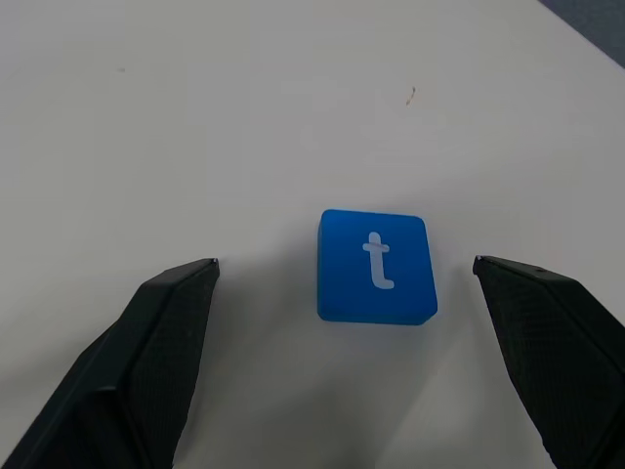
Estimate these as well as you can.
gripper opening for the blue block = 0.03 m.
the blue block depth (from camera) = 0.11 m.
